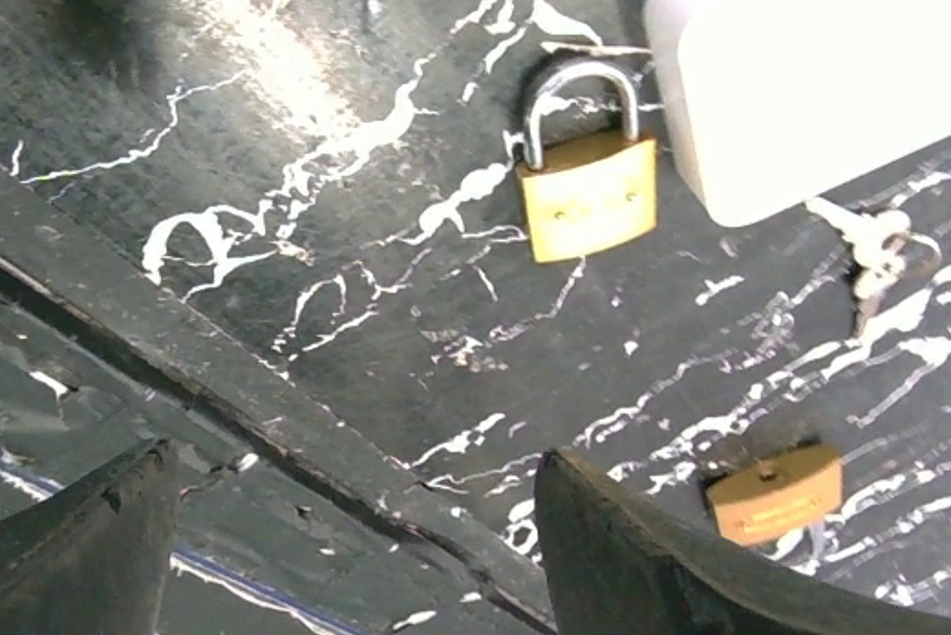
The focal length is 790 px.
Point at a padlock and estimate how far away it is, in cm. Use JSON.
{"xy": [586, 178], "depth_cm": 21.1}
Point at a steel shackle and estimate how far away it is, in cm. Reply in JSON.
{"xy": [580, 68], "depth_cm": 19.6}
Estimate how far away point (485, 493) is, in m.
0.336
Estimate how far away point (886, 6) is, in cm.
17.7
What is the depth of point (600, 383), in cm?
29.4
